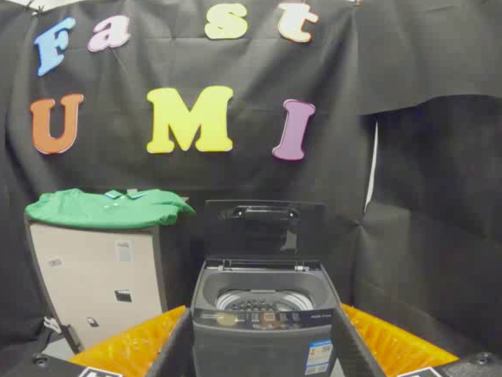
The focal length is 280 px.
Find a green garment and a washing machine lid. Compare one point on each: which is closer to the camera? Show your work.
Green garment: pixel (114, 210), depth ~ 54.2 cm
Washing machine lid: pixel (257, 230), depth ~ 81.8 cm
Compare the depths: 54.2 < 81.8
Answer: green garment
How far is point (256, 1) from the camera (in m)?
0.946
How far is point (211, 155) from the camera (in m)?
1.117
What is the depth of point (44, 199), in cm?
50.6
